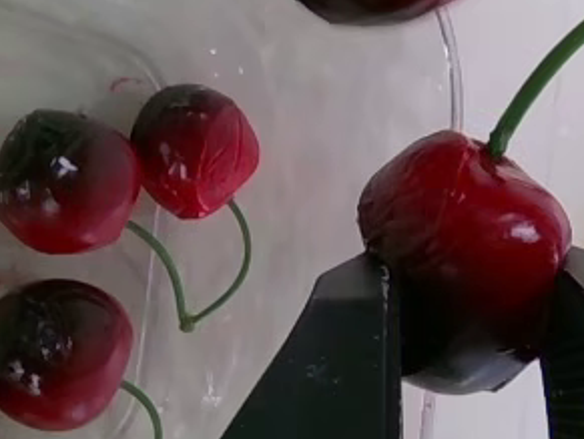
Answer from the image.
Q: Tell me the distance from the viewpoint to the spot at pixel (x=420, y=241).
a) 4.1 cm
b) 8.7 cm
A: b)
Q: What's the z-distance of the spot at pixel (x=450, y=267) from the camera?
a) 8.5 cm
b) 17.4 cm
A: a)
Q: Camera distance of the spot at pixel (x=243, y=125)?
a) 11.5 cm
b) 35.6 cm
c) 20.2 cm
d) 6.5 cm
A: c)
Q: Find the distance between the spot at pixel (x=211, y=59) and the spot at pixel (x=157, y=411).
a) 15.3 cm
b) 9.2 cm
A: b)
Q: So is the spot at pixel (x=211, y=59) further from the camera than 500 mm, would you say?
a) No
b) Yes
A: a)
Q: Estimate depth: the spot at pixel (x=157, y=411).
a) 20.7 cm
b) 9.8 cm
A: a)
